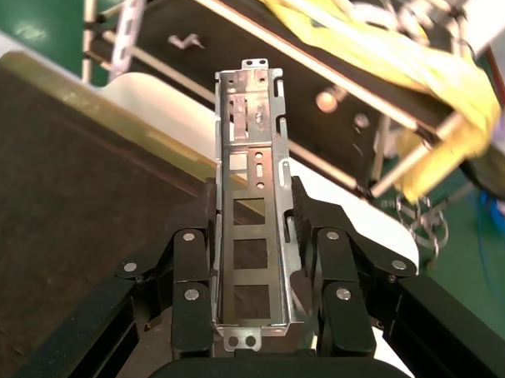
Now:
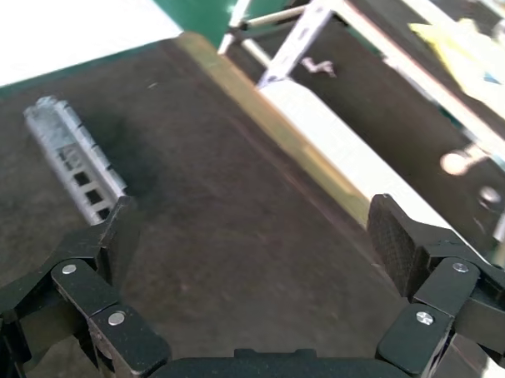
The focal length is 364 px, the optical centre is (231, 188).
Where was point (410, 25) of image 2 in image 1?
out of view
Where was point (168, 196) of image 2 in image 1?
[20, 209]
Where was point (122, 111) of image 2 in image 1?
out of view
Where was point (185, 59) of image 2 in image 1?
[13, 79]
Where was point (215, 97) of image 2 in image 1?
[52, 108]
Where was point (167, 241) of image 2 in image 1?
[26, 248]
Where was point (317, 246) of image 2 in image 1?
[169, 213]
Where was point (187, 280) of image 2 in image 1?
[50, 274]
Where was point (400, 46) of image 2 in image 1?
[237, 11]
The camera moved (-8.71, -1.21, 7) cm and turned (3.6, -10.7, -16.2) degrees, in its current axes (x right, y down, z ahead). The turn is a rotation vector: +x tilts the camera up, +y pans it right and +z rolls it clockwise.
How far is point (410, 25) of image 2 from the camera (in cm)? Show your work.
In image 1: out of view, so can't triangulate
Estimated depth ~ 84.1 cm
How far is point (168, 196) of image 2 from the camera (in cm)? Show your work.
In image 1: (20, 209)
Lens distortion: small
With the camera's turn undone = (20, 209) rotated by (-3.6, 10.7, 16.2) degrees = (101, 183)
Parallax in x = 101 - 168 = -67 px
Pixels from centre = 101 - 231 = -130 px
Depth = (focal length * move right - pixels from centre * move ahead) / parallax = (364 * (-8.71) - (-130) * 7) / (-67) = (-3170.44 - (-910)) / (-67) = -2260.44 / (-67) = 33.7 cm
